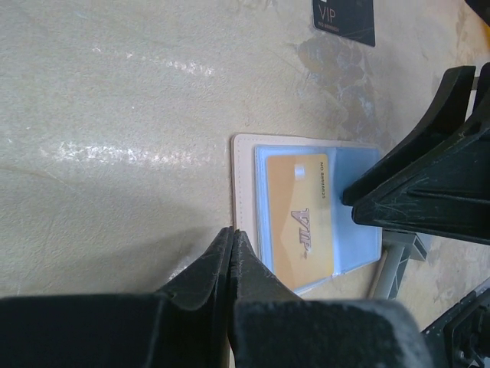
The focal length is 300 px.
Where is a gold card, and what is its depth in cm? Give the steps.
Position in the image: (300, 216)
Opposite edges: (297, 155), (304, 285)
Size in pixels = sqrt((304 - 297)**2 + (285 - 155)**2) = 130 px
Physical size ~ 8.5 cm
Depth = focal length * physical size / size in pixels = 300 * 8.5 / 130 = 19.6 cm
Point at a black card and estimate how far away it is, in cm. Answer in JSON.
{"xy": [346, 18], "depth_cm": 23.8}
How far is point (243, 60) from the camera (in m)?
0.175
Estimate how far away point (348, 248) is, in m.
0.225
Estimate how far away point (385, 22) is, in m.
0.276
